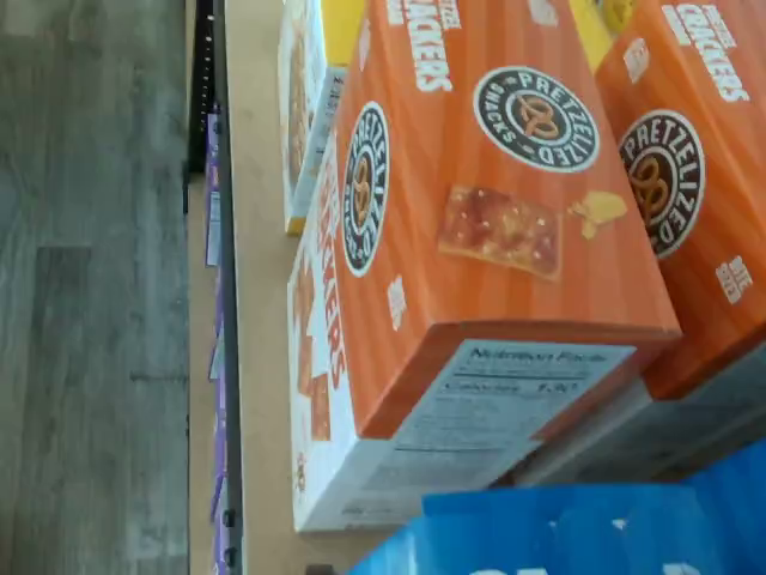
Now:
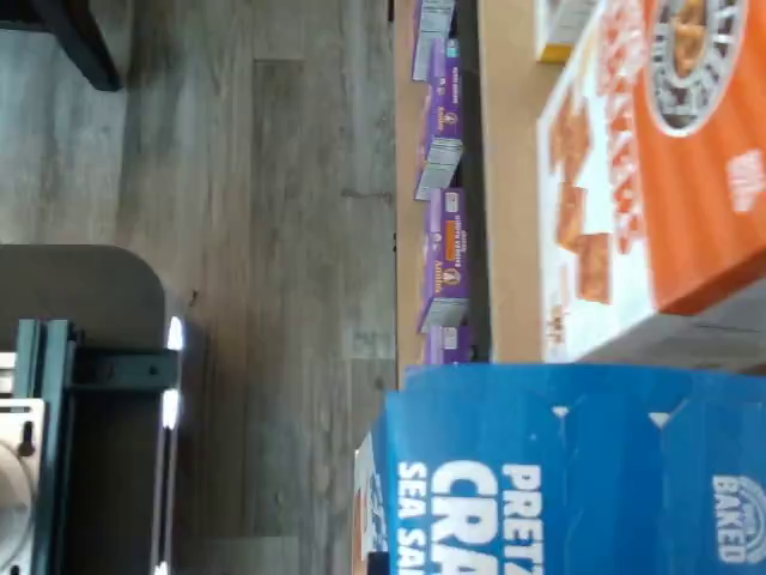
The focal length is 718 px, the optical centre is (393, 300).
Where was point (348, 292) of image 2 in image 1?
[135, 484]
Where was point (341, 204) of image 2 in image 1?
[130, 388]
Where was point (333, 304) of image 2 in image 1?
[117, 498]
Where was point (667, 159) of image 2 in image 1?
[355, 296]
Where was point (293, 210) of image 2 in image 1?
[75, 397]
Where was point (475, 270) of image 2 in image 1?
[234, 430]
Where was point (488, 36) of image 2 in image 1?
[240, 211]
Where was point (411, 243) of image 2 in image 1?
[203, 424]
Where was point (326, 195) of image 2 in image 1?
[113, 381]
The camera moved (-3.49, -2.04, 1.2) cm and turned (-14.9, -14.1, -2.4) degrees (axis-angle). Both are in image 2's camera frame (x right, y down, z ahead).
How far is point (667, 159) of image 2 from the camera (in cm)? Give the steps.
In image 1: (355, 296)
Lens distortion: small
Without the rotation = (355, 296) rotated by (14.9, 14.1, 2.4) degrees = (541, 104)
Shift in x = 541 - 667 = -126 px
Pixels from centre = 541 - 393 = 148 px
Depth = (focal length · move right - pixels from centre · move ahead) / shift = (718 · (-3.49) - 148 · 1.2) / (-126) = (-2505.82 - 177.6) / (-126) = -2683.42 / (-126) = 21.3 cm
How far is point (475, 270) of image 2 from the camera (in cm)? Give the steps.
In image 1: (234, 430)
Lens distortion: small
Without the rotation = (234, 430) rotated by (14.9, 14.1, 2.4) degrees = (414, 237)
Shift in x = 414 - 475 = -61 px
Pixels from centre = 414 - 393 = 21 px
Depth = (focal length · move right - pixels from centre · move ahead) / shift = (718 · (-3.49) - 21 · 1.2) / (-61) = (-2505.82 - 25.2) / (-61) = -2531.02 / (-61) = 41.5 cm
